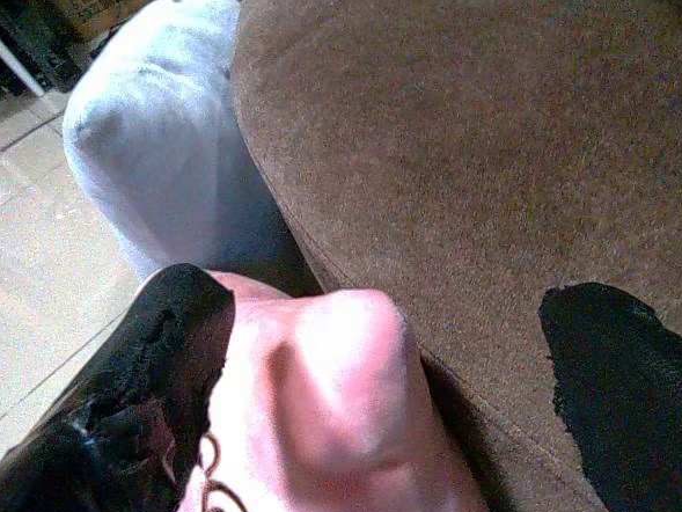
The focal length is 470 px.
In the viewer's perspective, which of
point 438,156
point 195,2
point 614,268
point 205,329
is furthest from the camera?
point 195,2

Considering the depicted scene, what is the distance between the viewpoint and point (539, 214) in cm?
12.4

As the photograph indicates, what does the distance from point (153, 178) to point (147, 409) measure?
9.69 inches

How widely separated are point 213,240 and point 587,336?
28.4cm

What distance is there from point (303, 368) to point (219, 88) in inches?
10.17

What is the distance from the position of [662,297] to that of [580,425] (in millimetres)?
38

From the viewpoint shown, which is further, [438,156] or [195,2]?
[195,2]

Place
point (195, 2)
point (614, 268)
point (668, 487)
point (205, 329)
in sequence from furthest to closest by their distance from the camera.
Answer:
point (195, 2) → point (614, 268) → point (205, 329) → point (668, 487)

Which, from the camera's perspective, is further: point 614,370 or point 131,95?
point 131,95

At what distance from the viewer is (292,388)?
12.6 cm

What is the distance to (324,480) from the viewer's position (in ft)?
0.402

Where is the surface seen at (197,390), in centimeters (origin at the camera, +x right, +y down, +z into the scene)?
(-2.4, 2.3, 8.0)

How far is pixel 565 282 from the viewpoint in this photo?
0.379 ft

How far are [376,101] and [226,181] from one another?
17.7 cm

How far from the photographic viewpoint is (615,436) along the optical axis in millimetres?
75

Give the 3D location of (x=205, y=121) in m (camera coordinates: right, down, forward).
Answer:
(-0.088, -0.087, 0.306)

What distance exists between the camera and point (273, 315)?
144 mm

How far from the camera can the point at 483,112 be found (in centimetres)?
14.5

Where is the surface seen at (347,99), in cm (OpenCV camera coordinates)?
(0.3, -6.0, 18.1)

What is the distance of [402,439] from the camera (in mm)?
124

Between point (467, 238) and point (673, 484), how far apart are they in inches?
3.17

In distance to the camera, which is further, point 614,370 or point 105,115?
point 105,115

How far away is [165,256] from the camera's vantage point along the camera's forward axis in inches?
12.83
